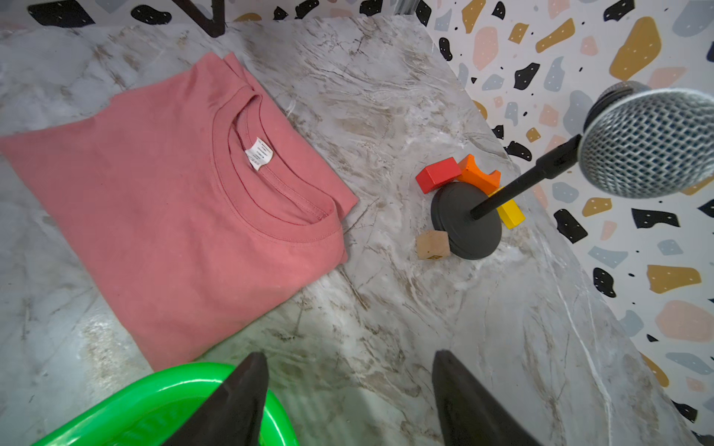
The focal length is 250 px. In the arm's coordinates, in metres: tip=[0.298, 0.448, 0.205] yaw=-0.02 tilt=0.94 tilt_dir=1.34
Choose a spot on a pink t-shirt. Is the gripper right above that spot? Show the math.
Pink t-shirt: at (173, 212)
Going straight down, the gripper lands at: (303, 355)
Gap right in the picture: about -0.149 m
Gap up in the picture: about 0.125 m
Picture right, in the arm's axes = (cos(yaw), sin(yaw)) = (cos(-0.02), sin(-0.02)) = (1.000, -0.020)
Picture up, in the arm's axes = (-sin(yaw), cos(yaw)) = (0.020, 1.000)
Move = gap right * picture right + gap up * picture up = -0.149 * (1.000, -0.020) + 0.125 * (0.020, 1.000) = (-0.146, 0.128) m
Target = tip + move = (0.298, 0.448) + (-0.146, 0.128) = (0.152, 0.576) m
Distance to move = sqrt((-0.146)^2 + 0.128^2) = 0.194 m
Lined up (within 0.02 m)? 0.194 >= 0.02, so no
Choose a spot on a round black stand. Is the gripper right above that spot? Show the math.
Round black stand: at (465, 220)
Going straight down, the gripper lands at: (303, 355)
Gap right in the picture: about 0.207 m
Gap up in the picture: about 0.158 m
Picture right, in the arm's axes = (cos(yaw), sin(yaw)) = (cos(-0.02), sin(-0.02)) = (1.000, -0.020)
Picture up, in the arm's axes = (-sin(yaw), cos(yaw)) = (0.020, 1.000)
Move = gap right * picture right + gap up * picture up = 0.207 * (1.000, -0.020) + 0.158 * (0.020, 1.000) = (0.210, 0.154) m
Target = tip + move = (0.298, 0.448) + (0.210, 0.154) = (0.508, 0.602) m
Distance to move = sqrt(0.210^2 + 0.154^2) = 0.260 m
Lined up (within 0.02 m)? 0.260 >= 0.02, so no
